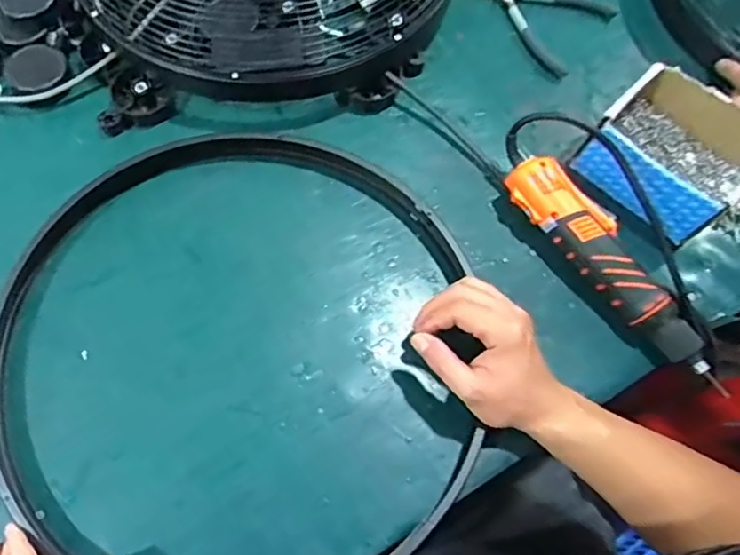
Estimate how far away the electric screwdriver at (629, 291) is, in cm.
52.3
